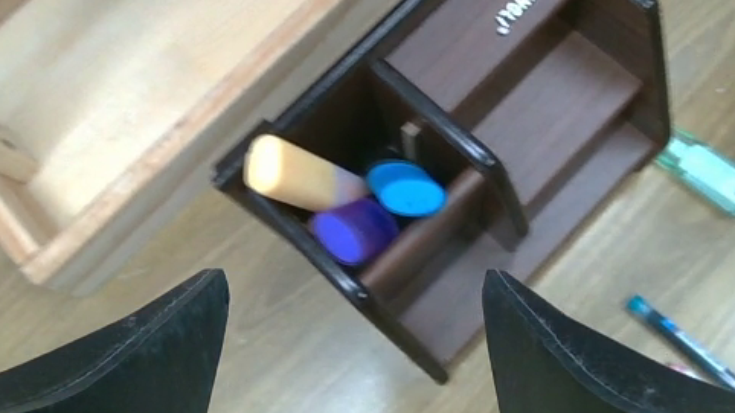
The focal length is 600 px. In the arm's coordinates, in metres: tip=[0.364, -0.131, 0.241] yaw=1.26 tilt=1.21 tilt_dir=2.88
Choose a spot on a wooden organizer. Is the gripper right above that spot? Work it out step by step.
Wooden organizer: pixel (532, 108)
Where the gripper would land: (401, 337)
Error right in the picture ≈ 0.066 m
Error up in the picture ≈ 0.112 m
Picture right, in the arm's axes = (cos(yaw), sin(yaw)) = (cos(1.26), sin(1.26)) = (0.306, 0.952)
Picture up, in the arm's axes = (-sin(yaw), cos(yaw)) = (-0.952, 0.306)
Move = error right × picture right + error up × picture up = 0.066 × (0.306, 0.952) + 0.112 × (-0.952, 0.306) = (-0.086, 0.097) m
New position = tip + move = (0.364, -0.131) + (-0.086, 0.097) = (0.278, -0.034) m
Length of the move = √((-0.086)² + 0.097²) = 0.130 m
Lined up (within 0.02 m)? 0.130 ≥ 0.02, so no
